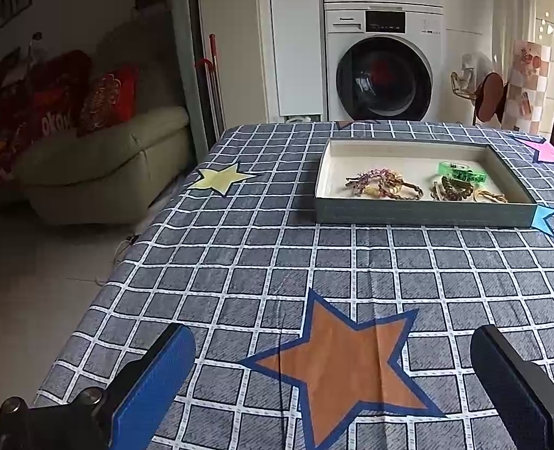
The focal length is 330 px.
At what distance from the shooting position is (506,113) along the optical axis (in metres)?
1.071

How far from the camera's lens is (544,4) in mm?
933

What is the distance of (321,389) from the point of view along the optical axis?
226 millimetres

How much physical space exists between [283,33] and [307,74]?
254mm

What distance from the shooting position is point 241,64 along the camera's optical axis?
1.284 m

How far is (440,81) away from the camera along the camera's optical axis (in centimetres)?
141.0

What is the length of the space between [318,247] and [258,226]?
8.8 centimetres

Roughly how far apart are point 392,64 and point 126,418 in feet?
5.235

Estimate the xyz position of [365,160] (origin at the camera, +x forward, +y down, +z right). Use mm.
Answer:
(535, -109, 147)

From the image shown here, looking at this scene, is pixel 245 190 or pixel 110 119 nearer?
pixel 245 190

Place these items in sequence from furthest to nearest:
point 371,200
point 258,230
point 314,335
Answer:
point 258,230
point 371,200
point 314,335

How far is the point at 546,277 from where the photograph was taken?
26.5 cm

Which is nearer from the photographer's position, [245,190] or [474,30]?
[245,190]

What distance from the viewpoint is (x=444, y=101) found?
145.9 cm

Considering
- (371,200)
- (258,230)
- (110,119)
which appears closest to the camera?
(371,200)

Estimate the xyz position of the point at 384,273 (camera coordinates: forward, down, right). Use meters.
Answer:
(0.315, 0.048, 0.106)

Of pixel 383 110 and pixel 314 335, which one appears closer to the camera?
pixel 314 335

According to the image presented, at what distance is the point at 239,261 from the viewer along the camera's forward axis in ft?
1.194

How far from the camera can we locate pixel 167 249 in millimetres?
403

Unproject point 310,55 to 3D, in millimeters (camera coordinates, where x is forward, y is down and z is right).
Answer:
(1507, -852, 140)

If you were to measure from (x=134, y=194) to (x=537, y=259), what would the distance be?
4.292 feet

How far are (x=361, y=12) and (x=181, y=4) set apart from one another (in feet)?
2.743

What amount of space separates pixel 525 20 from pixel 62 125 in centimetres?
258.8
